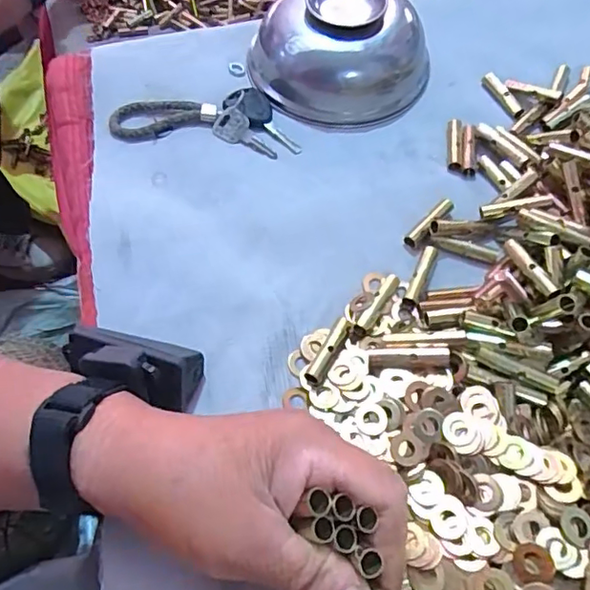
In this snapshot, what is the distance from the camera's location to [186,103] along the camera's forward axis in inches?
15.55

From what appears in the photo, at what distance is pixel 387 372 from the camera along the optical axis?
0.315m

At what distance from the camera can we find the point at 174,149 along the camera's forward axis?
388mm

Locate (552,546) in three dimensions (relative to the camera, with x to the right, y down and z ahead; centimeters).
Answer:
(11.3, 11.0, 26.2)

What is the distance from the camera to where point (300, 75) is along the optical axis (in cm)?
41.2

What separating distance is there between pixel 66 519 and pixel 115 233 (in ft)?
0.664

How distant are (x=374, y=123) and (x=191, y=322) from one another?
8.13 inches

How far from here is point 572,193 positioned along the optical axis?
1.171 ft

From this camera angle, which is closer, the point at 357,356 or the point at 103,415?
the point at 103,415

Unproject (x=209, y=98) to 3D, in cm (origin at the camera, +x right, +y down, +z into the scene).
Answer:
(-6.3, -14.6, 39.9)

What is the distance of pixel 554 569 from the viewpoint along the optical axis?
0.259 metres

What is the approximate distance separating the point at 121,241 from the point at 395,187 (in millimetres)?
189

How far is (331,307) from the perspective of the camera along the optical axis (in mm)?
339

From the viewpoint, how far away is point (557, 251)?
333mm

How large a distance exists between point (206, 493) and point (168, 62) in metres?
0.341

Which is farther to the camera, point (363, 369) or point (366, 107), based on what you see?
point (366, 107)

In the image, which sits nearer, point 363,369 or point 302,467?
point 302,467

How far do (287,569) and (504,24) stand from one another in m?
0.448

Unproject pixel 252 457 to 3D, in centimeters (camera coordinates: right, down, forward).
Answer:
(-1.7, 6.3, 22.3)

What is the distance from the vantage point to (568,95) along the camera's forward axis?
16.48 inches

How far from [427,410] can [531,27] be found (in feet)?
1.154

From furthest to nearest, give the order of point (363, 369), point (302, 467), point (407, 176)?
point (407, 176) > point (363, 369) > point (302, 467)

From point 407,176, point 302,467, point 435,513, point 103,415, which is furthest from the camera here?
point 407,176
